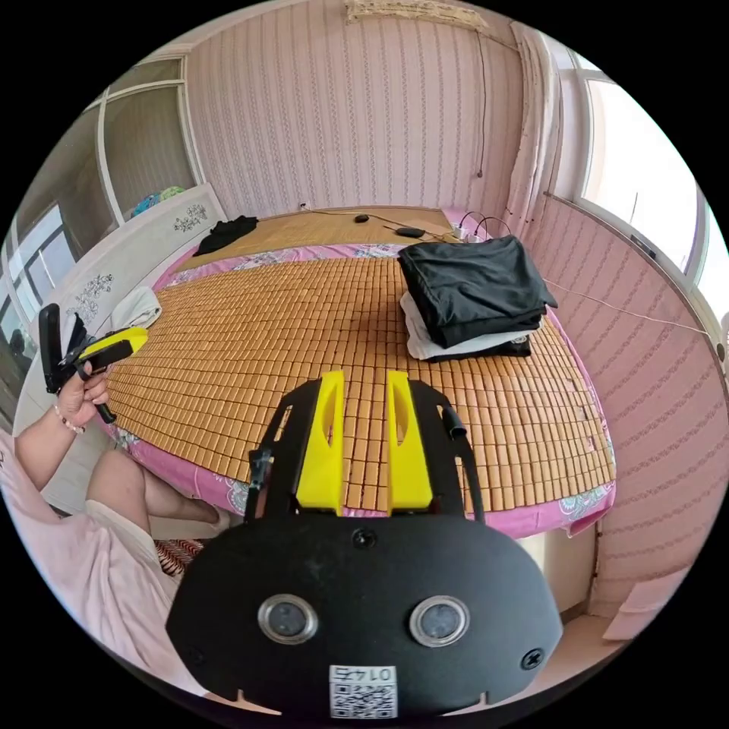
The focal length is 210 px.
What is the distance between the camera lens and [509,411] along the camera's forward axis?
0.396 metres

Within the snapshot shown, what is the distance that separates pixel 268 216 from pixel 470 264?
2.029 metres

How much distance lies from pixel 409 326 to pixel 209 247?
64.24 inches

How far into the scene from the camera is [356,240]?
0.949 meters

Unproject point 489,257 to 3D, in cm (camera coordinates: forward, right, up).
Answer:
(38.2, 27.2, 25.1)

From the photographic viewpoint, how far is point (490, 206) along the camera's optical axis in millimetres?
1359

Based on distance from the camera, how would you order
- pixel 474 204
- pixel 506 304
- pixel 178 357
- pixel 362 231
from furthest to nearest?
1. pixel 474 204
2. pixel 362 231
3. pixel 178 357
4. pixel 506 304

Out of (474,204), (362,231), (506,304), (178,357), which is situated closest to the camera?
(506,304)

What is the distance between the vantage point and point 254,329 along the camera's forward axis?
585 millimetres

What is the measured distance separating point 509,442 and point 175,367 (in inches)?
36.18

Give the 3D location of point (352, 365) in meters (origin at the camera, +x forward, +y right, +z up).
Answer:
(0.483, -0.029, 0.015)

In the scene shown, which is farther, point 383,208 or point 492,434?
point 383,208

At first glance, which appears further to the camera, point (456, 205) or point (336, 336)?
point (456, 205)

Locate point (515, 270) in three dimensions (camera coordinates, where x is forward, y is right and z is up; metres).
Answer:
(0.379, 0.340, 0.229)

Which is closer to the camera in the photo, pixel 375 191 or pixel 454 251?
pixel 454 251

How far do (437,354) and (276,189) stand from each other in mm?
2023

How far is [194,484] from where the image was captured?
33.9cm

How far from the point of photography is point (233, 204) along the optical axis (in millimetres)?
1404

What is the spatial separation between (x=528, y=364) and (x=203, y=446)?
81.0 centimetres

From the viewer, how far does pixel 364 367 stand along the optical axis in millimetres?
475

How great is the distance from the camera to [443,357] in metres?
0.466

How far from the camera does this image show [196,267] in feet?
3.368

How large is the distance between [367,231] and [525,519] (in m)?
1.323
